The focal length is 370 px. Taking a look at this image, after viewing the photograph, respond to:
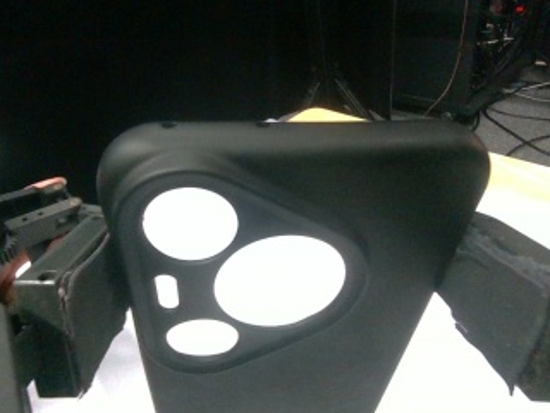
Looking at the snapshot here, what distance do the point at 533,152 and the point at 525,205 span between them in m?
1.270

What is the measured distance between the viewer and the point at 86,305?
2.75 inches

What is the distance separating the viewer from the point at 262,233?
0.239ft

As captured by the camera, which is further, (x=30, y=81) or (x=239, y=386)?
(x=30, y=81)

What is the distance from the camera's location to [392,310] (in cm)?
9.0

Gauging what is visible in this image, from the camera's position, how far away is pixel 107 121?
101.1cm

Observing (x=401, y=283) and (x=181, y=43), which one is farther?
(x=181, y=43)

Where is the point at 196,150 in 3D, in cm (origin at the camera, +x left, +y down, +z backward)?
(1.4, -1.0, -6.5)

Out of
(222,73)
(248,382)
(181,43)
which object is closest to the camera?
(248,382)

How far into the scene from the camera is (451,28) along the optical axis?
1.289 meters

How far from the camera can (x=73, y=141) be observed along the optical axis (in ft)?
3.162

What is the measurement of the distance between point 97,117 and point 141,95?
0.148m

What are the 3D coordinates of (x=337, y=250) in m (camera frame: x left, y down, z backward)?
(-0.013, 0.009, -0.078)

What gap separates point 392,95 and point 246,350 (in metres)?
1.654

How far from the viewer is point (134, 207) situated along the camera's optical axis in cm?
6.6

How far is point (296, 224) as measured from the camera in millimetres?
73

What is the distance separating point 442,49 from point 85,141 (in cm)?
122.6

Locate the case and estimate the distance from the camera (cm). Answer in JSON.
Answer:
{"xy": [296, 277], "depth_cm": 8.0}
